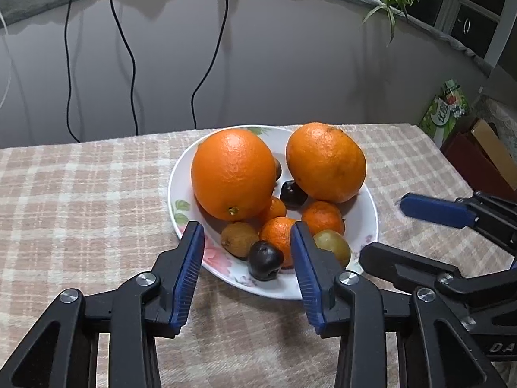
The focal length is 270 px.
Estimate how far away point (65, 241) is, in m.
0.170
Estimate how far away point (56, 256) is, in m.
0.158
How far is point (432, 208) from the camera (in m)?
0.149
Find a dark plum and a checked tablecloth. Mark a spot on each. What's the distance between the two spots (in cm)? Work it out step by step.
Dark plum: at (265, 259), depth ~ 15.4 cm
Checked tablecloth: at (36, 218), depth ~ 17.4 cm
Gap across the image ~ 19.6 cm
Depth gap = 17.4 - 15.4 = 2.0 cm
Straight-line distance = sqrt(gap across the image**2 + depth gap**2) = sqrt(19.6**2 + 2.0**2) = 19.7 cm
